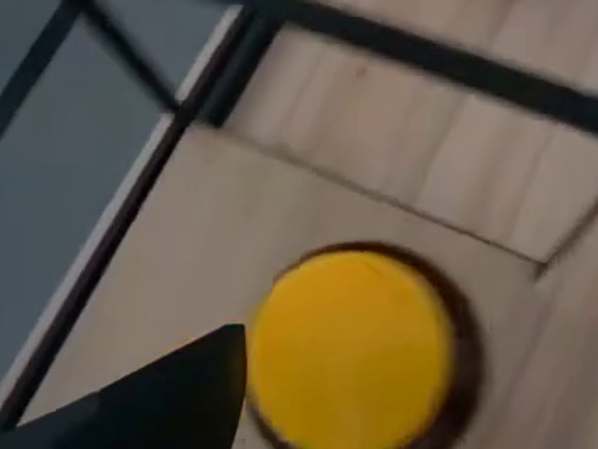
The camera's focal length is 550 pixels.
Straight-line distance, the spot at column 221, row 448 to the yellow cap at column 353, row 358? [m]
0.038m

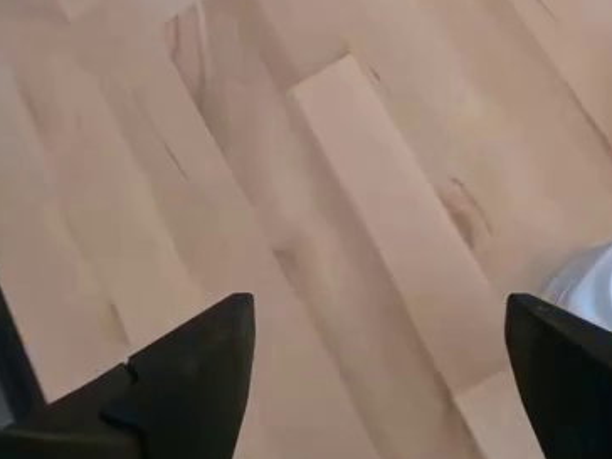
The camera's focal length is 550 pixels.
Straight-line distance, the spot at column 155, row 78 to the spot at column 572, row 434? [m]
0.305m

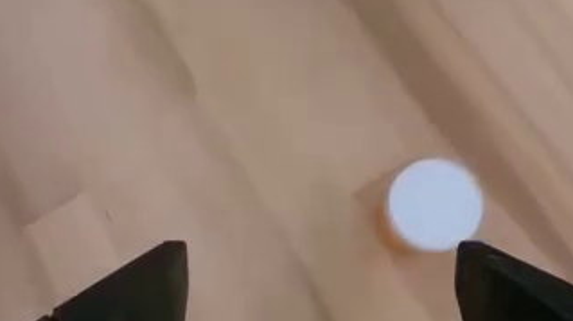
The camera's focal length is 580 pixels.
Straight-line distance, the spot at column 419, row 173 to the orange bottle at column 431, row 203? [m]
0.016m

